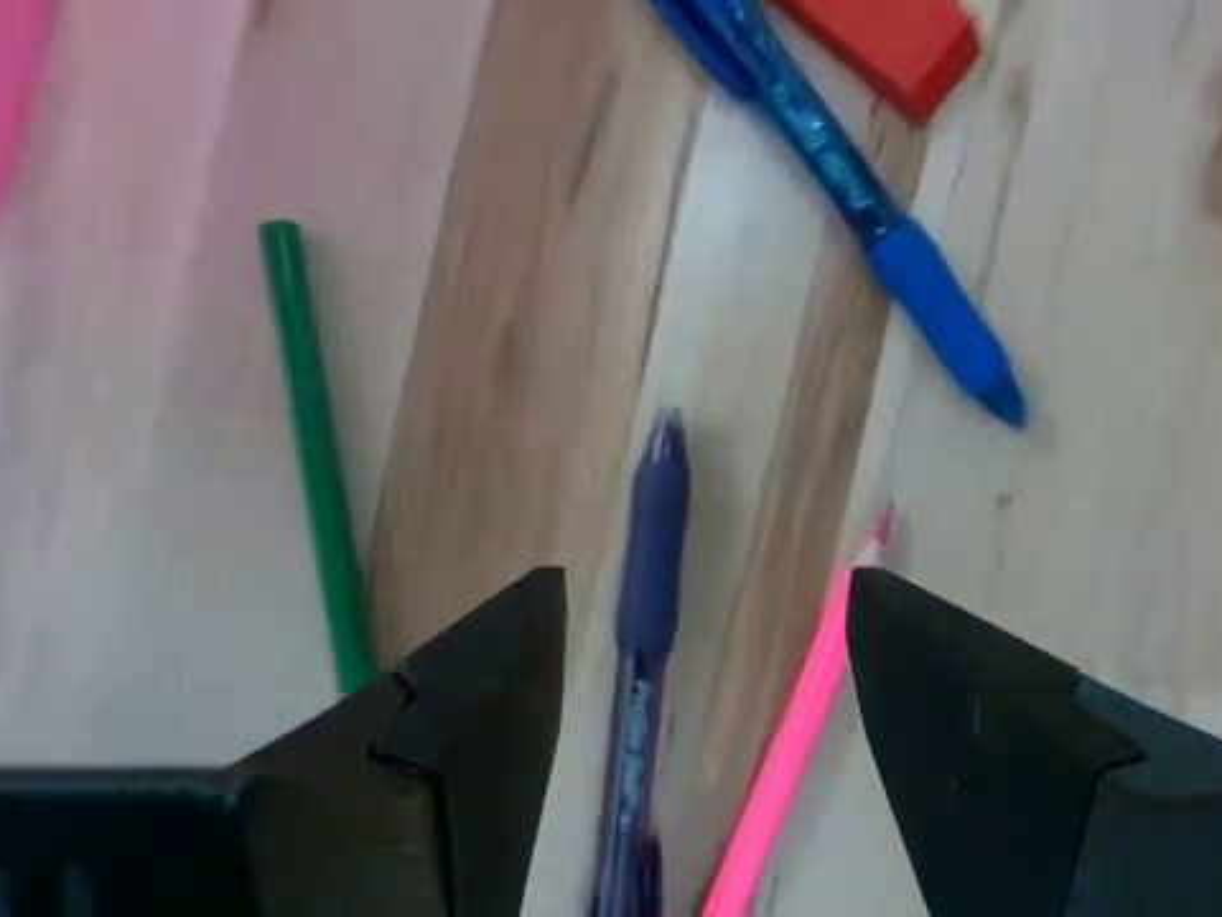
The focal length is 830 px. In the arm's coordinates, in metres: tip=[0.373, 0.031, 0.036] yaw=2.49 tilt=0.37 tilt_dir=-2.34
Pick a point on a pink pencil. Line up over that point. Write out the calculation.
Pink pencil: at (808, 727)
Spot straight below the gripper: (690, 571)
Error right in the picture ~ 0.023 m
Error up in the picture ~ -0.030 m
Picture right, in the arm's axes = (cos(yaw), sin(yaw)) = (cos(2.49), sin(2.49)) = (-0.795, 0.606)
Picture up, in the arm's axes = (-sin(yaw), cos(yaw)) = (-0.606, -0.795)
Move = error right * picture right + error up * picture up = 0.023 * (-0.795, 0.606) + (-0.030) * (-0.606, -0.795) = (0.000, 0.038) m
Target = tip + move = (0.373, 0.031) + (0.000, 0.038) = (0.373, 0.069) m
Length of the move = sqrt(0.000**2 + 0.038**2) = 0.038 m
Already lined up (within 0.02 m)? 0.038 >= 0.02, so no
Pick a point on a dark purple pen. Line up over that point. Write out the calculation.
Dark purple pen: at (642, 648)
Spot straight below the gripper: (690, 571)
Error right in the picture ~ -0.009 m
Error up in the picture ~ -0.014 m
Picture right, in the arm's axes = (cos(yaw), sin(yaw)) = (cos(2.49), sin(2.49)) = (-0.795, 0.606)
Picture up, in the arm's axes = (-sin(yaw), cos(yaw)) = (-0.606, -0.795)
Move = error right * picture right + error up * picture up = -0.009 * (-0.795, 0.606) + (-0.014) * (-0.606, -0.795) = (0.016, 0.006) m
Target = tip + move = (0.373, 0.031) + (0.016, 0.006) = (0.389, 0.037) m
Length of the move = sqrt(0.016**2 + 0.006**2) = 0.017 m
Already lined up (within 0.02 m)? 0.017 < 0.02, so yes
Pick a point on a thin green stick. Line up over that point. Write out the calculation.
Thin green stick: at (311, 447)
Spot straight below the gripper: (690, 571)
Error right in the picture ~ -0.070 m
Error up in the picture ~ 0.024 m
Picture right, in the arm's axes = (cos(yaw), sin(yaw)) = (cos(2.49), sin(2.49)) = (-0.795, 0.606)
Picture up, in the arm's axes = (-sin(yaw), cos(yaw)) = (-0.606, -0.795)
Move = error right * picture right + error up * picture up = -0.070 * (-0.795, 0.606) + 0.024 * (-0.606, -0.795) = (0.041, -0.062) m
Target = tip + move = (0.373, 0.031) + (0.041, -0.062) = (0.414, -0.031) m
Length of the move = sqrt(0.041**2 + (-0.062)**2) = 0.074 m
Already lined up (within 0.02 m)? 0.074 >= 0.02, so no
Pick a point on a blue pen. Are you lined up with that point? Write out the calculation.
Blue pen: at (849, 189)
Spot straight below the gripper: (690, 571)
Error right in the picture ~ 0.030 m
Error up in the picture ~ 0.071 m
Picture right, in the arm's axes = (cos(yaw), sin(yaw)) = (cos(2.49), sin(2.49)) = (-0.795, 0.606)
Picture up, in the arm's axes = (-sin(yaw), cos(yaw)) = (-0.606, -0.795)
Move = error right * picture right + error up * picture up = 0.030 * (-0.795, 0.606) + 0.071 * (-0.606, -0.795) = (-0.067, -0.038) m
Target = tip + move = (0.373, 0.031) + (-0.067, -0.038) = (0.306, -0.007) m
Length of the move = sqrt((-0.067)**2 + (-0.038)**2) = 0.077 m
Lined up (within 0.02 m)? 0.077 >= 0.02, so no
